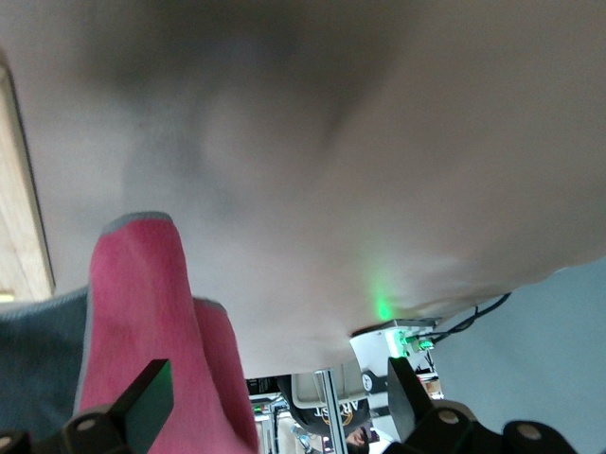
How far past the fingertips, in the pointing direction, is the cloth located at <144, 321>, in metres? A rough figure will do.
Roughly 0.03 m.
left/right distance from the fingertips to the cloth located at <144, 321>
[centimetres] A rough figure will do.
Left by 7 cm.
